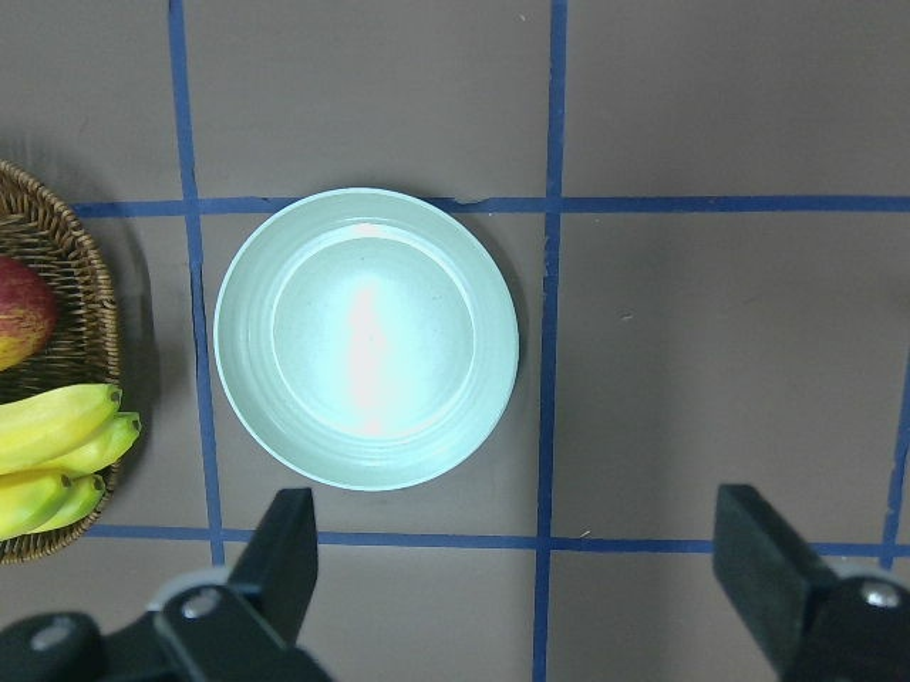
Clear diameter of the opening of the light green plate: 17.7 centimeters
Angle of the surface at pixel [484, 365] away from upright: 73°
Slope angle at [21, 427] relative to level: 22°
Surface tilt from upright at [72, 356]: 80°
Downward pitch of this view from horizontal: 78°
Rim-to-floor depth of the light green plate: 1.8 centimeters
